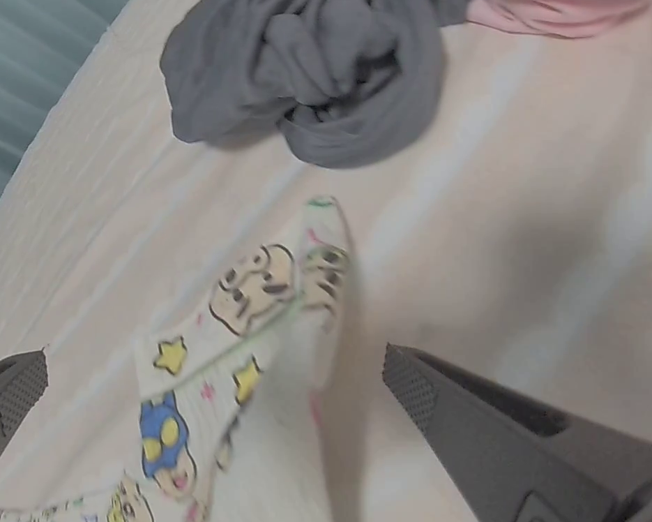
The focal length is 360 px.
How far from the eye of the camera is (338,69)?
0.496 ft

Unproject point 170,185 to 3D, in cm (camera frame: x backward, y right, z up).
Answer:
(-26.1, -12.1, 5.7)

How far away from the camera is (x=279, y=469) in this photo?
0.118 m

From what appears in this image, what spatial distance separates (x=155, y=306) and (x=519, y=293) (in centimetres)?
20.6

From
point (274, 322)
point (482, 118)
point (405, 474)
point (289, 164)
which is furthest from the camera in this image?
point (289, 164)

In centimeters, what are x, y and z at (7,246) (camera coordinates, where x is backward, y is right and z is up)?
(-50.2, -58.1, -0.3)

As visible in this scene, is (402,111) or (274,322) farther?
(274,322)

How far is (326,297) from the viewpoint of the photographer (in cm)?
14.4

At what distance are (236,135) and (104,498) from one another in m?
0.264

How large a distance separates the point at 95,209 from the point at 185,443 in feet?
0.908

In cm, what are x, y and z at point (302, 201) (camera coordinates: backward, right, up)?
(-19.1, -1.2, 3.1)

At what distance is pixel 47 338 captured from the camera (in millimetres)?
297

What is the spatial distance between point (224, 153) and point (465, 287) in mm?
176

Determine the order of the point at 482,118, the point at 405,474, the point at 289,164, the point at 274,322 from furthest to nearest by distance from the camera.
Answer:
the point at 289,164 > the point at 274,322 > the point at 482,118 > the point at 405,474

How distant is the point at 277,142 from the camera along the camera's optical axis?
21.3 cm

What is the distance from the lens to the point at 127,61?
0.445 metres

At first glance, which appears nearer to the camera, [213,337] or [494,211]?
[494,211]

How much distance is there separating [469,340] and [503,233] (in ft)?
0.134

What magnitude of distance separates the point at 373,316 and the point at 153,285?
15.9cm

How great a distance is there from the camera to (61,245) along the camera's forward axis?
1.144ft

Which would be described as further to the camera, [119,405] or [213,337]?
[119,405]

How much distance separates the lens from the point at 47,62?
824mm

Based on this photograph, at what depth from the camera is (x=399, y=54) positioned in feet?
0.484
